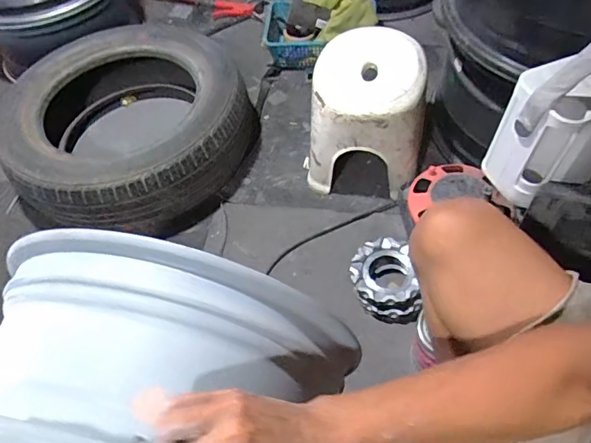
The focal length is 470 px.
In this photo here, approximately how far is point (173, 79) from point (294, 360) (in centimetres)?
95.6

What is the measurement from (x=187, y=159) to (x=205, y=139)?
0.05 meters

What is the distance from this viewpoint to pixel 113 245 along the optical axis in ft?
1.49

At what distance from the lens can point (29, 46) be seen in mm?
1257

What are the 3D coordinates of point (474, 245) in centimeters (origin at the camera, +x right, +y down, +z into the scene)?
(17.1, 2.3, 44.3)

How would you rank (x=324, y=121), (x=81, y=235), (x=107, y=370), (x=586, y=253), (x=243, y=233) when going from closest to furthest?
(x=107, y=370)
(x=81, y=235)
(x=586, y=253)
(x=324, y=121)
(x=243, y=233)

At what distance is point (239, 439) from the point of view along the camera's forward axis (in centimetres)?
34.3

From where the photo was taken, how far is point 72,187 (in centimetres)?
89.3

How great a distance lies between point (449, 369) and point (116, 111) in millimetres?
1045

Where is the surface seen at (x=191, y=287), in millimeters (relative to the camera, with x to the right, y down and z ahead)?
(-98, 62, 449)

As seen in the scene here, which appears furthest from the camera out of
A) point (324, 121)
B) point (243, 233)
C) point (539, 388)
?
point (243, 233)

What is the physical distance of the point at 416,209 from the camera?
35.39 inches

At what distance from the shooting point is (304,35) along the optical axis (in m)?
1.23

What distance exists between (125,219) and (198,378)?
2.023ft

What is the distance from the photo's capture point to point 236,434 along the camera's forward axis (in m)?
0.34

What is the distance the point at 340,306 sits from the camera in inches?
34.02

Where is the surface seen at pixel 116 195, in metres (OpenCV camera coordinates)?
(-0.335, -0.048, 0.908)

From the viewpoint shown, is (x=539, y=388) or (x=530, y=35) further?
(x=530, y=35)

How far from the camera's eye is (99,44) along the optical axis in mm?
1140

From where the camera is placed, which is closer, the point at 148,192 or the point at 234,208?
the point at 148,192

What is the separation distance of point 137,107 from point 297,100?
39.7 centimetres

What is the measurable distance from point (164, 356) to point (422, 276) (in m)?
0.27

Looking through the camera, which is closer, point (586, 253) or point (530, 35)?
point (586, 253)
